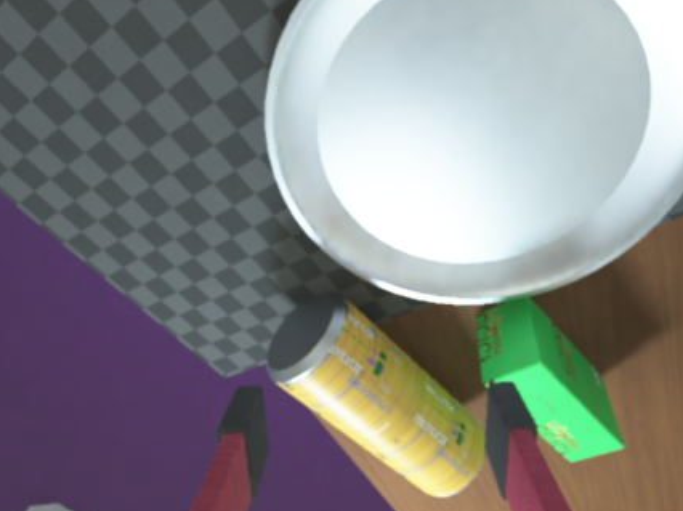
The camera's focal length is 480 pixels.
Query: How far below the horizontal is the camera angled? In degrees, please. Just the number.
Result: 50
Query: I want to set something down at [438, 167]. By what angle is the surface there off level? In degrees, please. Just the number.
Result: 0
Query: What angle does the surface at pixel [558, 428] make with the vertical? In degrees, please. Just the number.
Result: 90
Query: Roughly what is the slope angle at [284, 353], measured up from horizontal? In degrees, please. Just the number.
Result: 90
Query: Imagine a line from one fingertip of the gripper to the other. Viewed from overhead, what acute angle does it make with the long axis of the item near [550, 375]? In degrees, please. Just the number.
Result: 50
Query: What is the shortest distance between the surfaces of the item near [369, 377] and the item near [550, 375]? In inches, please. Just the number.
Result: 1.4
